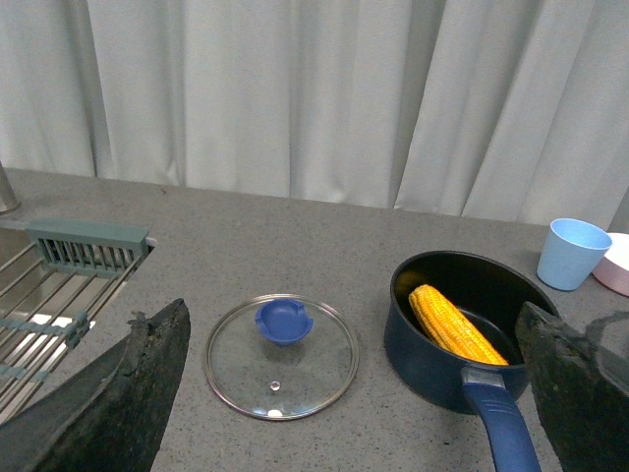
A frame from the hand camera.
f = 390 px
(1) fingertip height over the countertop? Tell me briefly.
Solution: I'd estimate 10.9 inches.
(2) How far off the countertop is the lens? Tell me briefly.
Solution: The camera is at 13.7 inches.
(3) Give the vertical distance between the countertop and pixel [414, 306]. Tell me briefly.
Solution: Its height is 1.6 inches.
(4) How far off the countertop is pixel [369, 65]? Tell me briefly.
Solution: It's 9.7 inches up.
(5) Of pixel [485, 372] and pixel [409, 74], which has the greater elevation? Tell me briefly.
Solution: It's pixel [409, 74].
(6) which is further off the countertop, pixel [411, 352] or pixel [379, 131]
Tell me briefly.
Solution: It's pixel [379, 131].
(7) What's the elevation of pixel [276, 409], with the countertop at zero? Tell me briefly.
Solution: It's 0.0 inches up.
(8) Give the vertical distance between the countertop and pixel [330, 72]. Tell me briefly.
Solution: It's 9.0 inches up.
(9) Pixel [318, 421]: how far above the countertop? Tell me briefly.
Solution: Its height is 0.0 inches.
